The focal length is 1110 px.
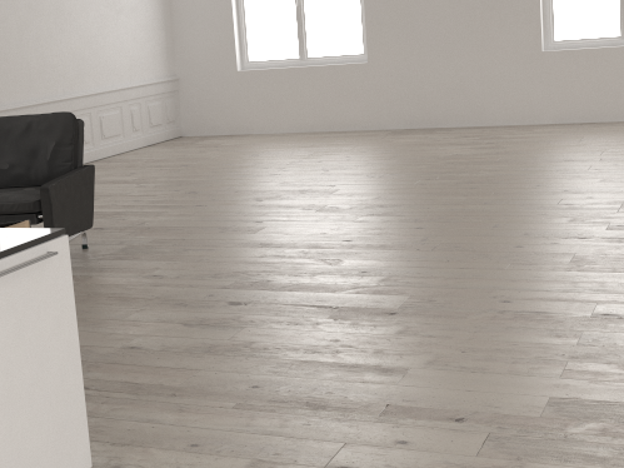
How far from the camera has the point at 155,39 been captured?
14.0m

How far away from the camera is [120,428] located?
4147 mm

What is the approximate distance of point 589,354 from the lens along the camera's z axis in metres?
4.73

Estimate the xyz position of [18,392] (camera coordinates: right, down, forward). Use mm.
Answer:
(-853, 462, 3162)

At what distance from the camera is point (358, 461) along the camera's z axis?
3754 millimetres

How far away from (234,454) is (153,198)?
19.5 feet

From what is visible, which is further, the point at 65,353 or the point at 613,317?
the point at 613,317

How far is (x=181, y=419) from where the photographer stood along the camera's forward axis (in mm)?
4209

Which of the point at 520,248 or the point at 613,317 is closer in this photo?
the point at 613,317

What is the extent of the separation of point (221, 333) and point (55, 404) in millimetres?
2016

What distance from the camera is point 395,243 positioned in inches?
280

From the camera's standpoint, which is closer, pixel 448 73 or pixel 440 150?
pixel 440 150

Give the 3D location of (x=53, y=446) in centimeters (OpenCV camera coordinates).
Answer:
(-79, 65, 333)

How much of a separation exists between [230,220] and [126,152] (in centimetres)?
538

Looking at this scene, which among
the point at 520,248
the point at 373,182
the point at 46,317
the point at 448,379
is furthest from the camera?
the point at 373,182

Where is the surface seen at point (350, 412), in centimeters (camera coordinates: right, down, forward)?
(14, 66, 420)

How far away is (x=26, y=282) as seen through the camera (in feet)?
10.5

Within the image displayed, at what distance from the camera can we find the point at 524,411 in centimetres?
414

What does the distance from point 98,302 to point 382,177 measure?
4299 millimetres

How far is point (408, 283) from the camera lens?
607 centimetres

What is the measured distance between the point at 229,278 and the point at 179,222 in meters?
2.01

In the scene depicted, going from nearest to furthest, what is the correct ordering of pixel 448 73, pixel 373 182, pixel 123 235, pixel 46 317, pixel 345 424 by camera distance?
pixel 46 317 < pixel 345 424 < pixel 123 235 < pixel 373 182 < pixel 448 73

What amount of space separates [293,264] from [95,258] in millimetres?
1422
